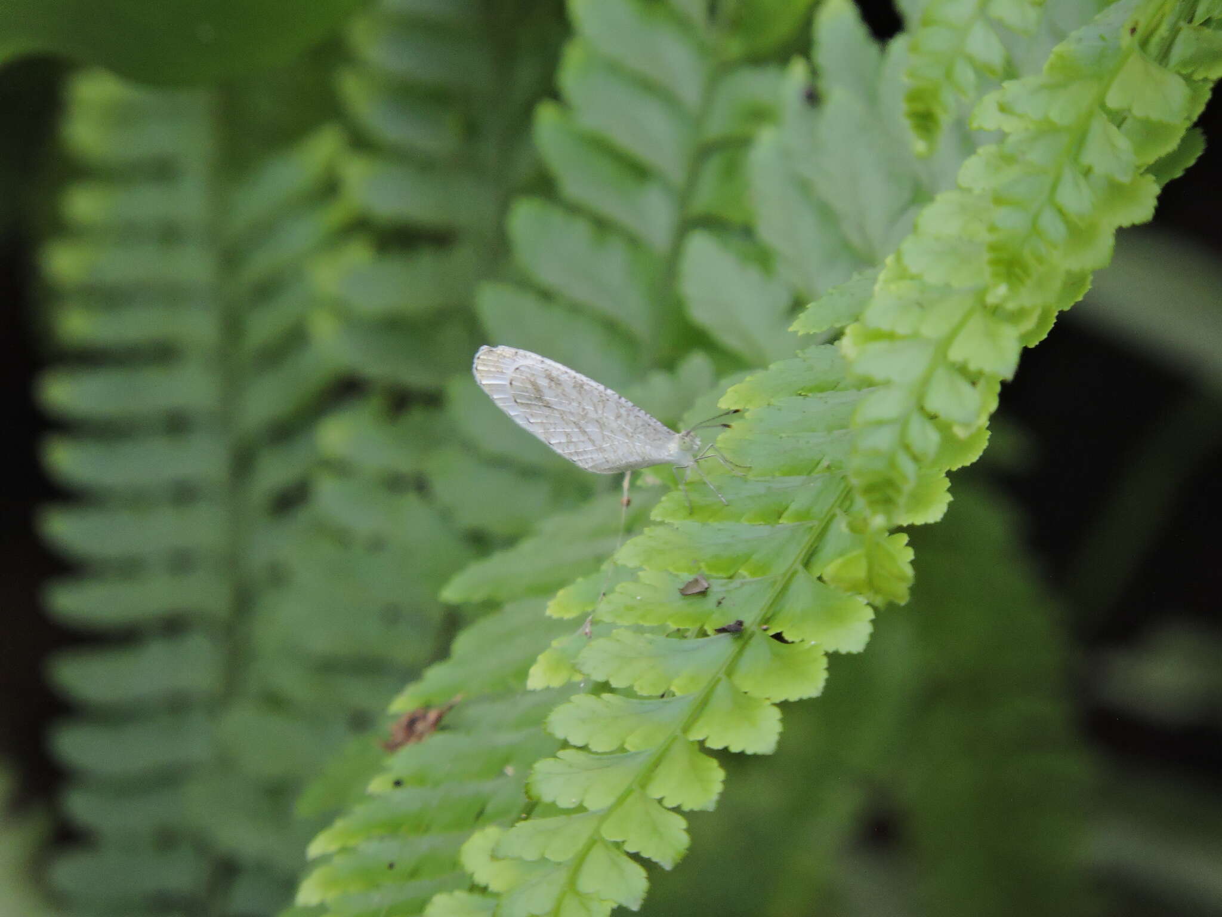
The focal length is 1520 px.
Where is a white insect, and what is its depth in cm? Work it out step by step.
Location: (584, 416)
Endpoints: (474, 365), (724, 499)
Apparent size = √((724 − 474)² + (499 − 365)²) = 284 px
True size ≈ 2.9 cm
Depth = focal length × true size / apparent size = 1520 × 2.9 / 284 = 15.5 cm
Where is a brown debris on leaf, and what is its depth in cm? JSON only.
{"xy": [417, 725], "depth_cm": 16.4}
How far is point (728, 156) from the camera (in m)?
0.193
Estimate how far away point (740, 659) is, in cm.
13.1
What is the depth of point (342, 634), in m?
0.223
